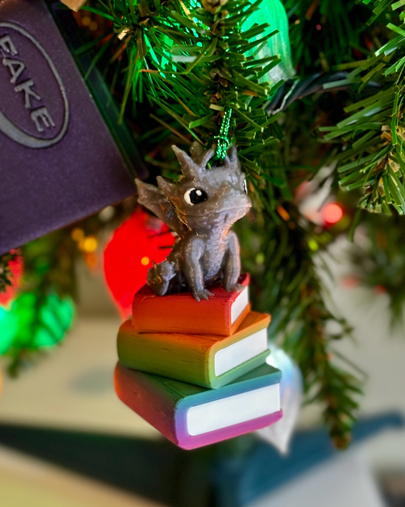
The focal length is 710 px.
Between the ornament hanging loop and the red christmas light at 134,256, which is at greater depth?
the red christmas light
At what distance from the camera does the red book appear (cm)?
~22.0cm
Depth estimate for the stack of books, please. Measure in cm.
~21.5cm
